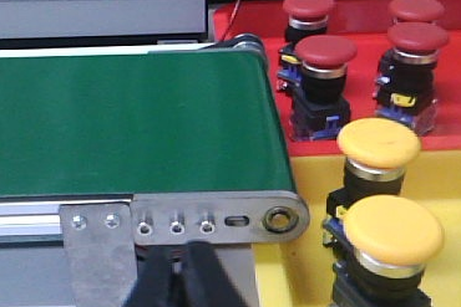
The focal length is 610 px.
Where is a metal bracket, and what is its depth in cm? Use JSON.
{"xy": [96, 229], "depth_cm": 28.8}
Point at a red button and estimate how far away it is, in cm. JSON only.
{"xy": [318, 51], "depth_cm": 38.4}
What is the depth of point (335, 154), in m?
0.371
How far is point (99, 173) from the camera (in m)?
0.300
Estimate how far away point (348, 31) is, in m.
0.582
